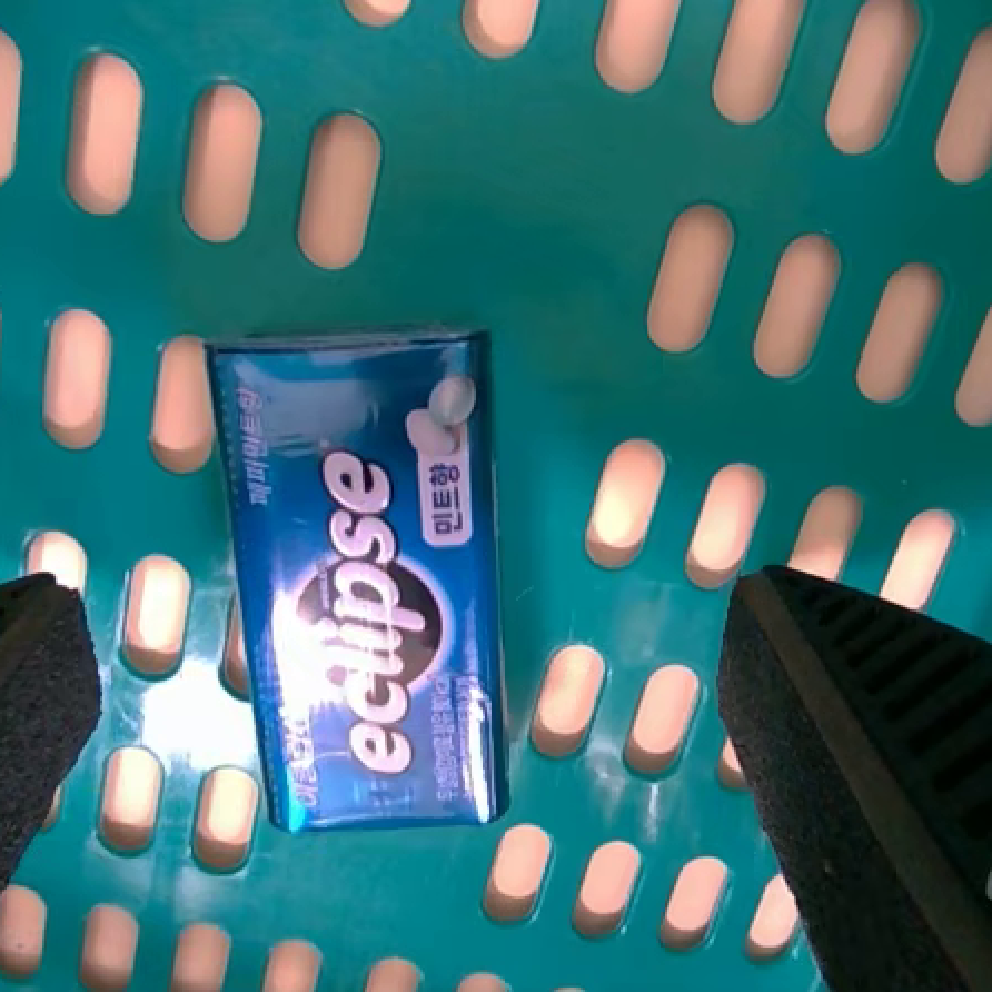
what's the real distance the basket at [812, 265] to the blue box at [363, 523]
(in inches) A rough figure will do. Leave out the unit.
3
